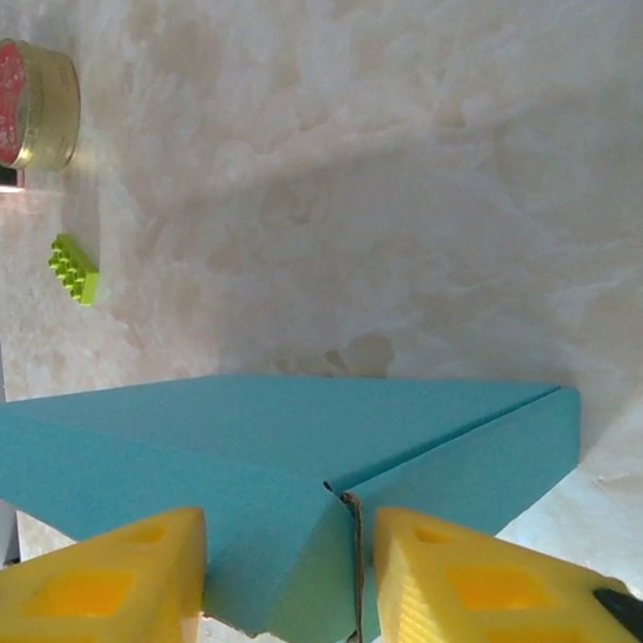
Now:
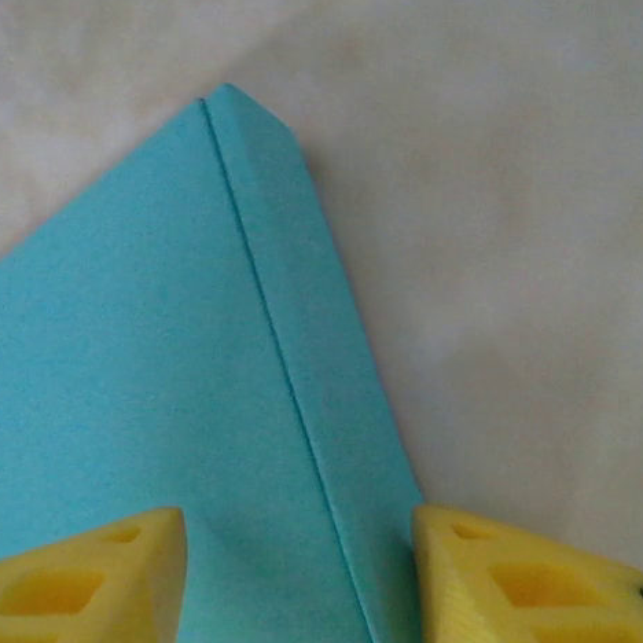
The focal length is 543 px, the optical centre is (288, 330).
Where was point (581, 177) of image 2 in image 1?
out of view
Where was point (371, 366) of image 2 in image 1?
out of view
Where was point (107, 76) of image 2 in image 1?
out of view
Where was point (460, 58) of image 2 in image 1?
out of view
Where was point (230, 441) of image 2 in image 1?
out of view
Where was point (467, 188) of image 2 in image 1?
out of view
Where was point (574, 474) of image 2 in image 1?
out of view
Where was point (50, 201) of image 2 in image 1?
out of view
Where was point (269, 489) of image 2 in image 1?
out of view
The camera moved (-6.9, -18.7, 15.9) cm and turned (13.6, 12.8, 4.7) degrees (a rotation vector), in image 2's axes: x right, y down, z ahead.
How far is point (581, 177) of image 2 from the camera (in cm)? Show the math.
Same point in image 1: out of view, so can't triangulate
Depth ≈ 9.6 cm
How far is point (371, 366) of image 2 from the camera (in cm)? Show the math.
Same point in image 1: out of view, so can't triangulate
Depth ≈ 11.3 cm
